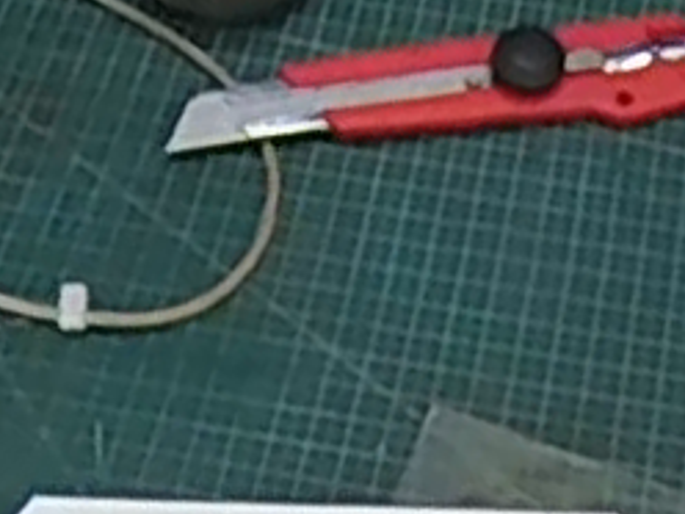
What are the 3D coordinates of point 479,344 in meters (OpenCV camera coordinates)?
(0.038, 0.024, 0.482)

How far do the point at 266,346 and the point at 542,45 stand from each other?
12.5cm

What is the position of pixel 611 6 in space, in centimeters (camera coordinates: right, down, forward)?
(8.7, -8.0, 55.6)

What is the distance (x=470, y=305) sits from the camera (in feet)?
1.604

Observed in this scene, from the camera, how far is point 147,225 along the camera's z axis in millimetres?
509

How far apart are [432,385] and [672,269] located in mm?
80

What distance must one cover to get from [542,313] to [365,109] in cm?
8.6

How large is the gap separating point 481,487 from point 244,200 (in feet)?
0.383

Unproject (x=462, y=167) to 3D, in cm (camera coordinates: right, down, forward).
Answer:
(3.6, -2.7, 51.8)

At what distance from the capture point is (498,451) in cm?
46.0

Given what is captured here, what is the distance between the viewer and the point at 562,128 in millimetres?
523

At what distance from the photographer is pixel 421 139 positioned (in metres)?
0.524

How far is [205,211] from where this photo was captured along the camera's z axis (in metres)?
0.511

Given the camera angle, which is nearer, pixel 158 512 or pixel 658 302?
pixel 158 512

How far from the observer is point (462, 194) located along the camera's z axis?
0.513m

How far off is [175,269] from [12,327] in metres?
0.048

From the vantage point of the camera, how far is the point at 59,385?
47.8cm

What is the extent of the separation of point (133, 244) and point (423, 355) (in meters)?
0.091

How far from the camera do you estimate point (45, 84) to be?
21.53 inches
